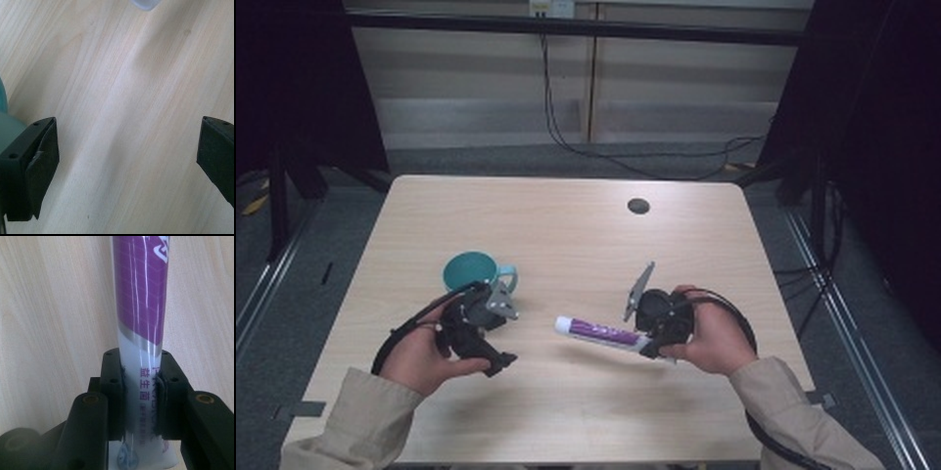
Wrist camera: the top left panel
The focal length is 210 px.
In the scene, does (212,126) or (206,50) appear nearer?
(212,126)

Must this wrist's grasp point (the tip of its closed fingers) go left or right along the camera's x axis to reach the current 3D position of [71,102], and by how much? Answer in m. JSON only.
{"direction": "left", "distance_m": 0.045}

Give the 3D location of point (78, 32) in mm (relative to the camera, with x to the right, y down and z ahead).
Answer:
(-35, -77, 193)

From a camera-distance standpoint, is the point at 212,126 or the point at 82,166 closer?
the point at 212,126

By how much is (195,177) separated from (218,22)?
5.18 inches

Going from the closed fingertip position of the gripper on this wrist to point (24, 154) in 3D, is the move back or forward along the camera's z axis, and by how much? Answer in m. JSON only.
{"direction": "back", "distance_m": 0.045}

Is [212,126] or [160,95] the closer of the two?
[212,126]

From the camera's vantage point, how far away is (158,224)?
6.62 inches

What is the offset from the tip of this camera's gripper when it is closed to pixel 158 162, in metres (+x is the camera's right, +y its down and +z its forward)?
(0.029, 0.030, 0.061)

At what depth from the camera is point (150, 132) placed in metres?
0.178

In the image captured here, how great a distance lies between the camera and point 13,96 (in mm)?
190

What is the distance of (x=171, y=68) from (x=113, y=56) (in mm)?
51

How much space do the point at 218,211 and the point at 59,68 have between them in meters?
0.177

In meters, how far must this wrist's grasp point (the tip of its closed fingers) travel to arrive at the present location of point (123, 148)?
0.067

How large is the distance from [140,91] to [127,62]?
0.027m

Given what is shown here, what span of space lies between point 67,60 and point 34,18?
57mm

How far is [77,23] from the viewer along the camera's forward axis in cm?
19.4

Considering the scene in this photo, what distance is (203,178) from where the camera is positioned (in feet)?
0.558

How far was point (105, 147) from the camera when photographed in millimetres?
179

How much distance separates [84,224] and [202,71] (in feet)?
0.524

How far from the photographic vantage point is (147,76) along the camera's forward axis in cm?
18.3

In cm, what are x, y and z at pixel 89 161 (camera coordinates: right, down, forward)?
(-2.4, 3.8, 17.9)

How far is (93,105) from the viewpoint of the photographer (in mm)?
184

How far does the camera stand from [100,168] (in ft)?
0.583

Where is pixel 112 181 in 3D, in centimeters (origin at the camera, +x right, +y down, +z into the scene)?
(-0.4, 5.4, 17.6)
